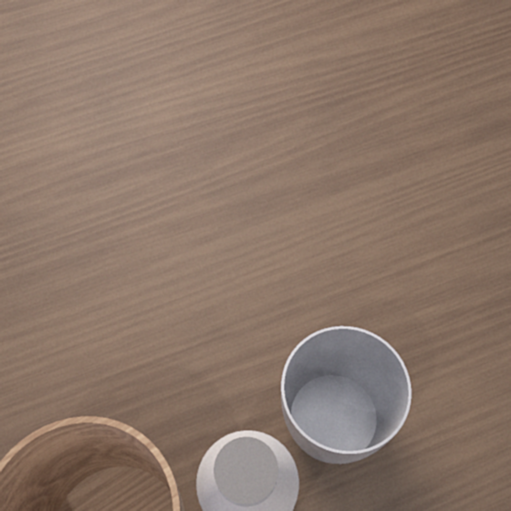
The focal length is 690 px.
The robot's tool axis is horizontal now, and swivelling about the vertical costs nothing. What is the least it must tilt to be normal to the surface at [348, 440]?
90 deg
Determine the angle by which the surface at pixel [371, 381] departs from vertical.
9 deg
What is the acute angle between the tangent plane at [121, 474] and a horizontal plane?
0 deg
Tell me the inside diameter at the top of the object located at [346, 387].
7.2 centimeters
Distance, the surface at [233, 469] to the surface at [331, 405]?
16.4 centimeters
